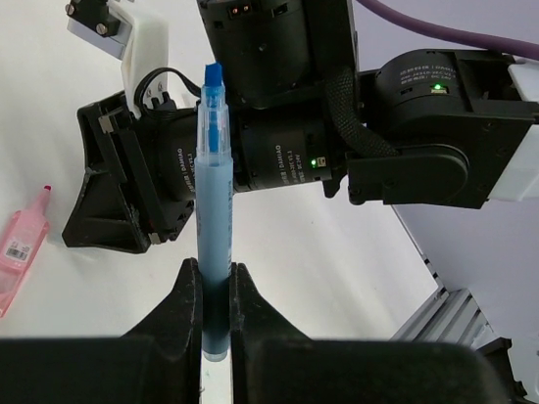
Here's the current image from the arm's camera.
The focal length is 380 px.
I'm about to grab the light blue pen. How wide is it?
0.010 meters
